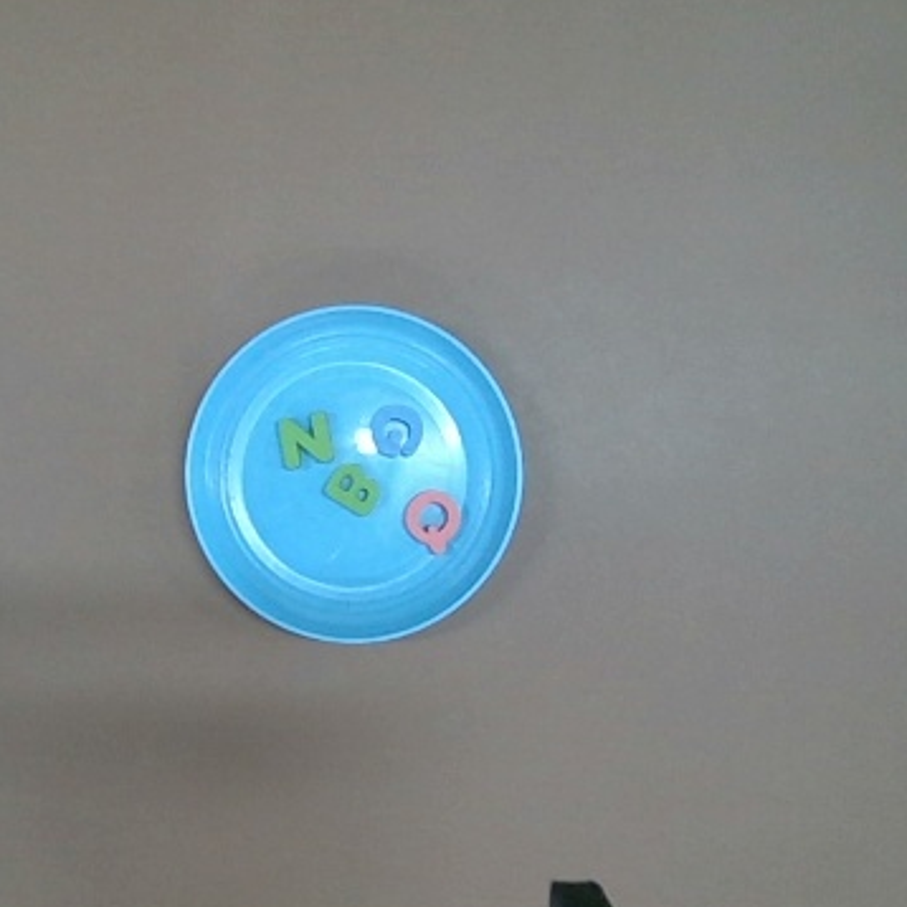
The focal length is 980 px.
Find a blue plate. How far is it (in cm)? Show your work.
Position in the image: (269, 566)
Opposite edges: (183, 476), (523, 476)
Size in the image = 523 − 183 = 340 px
Real size ≈ 20.0 cm
Depth = focal length × real size ÷ size in the image = 980 × 20.0 ÷ 340 = 57.6 cm
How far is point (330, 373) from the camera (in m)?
0.593
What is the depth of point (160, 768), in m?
0.618
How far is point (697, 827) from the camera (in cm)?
59.5
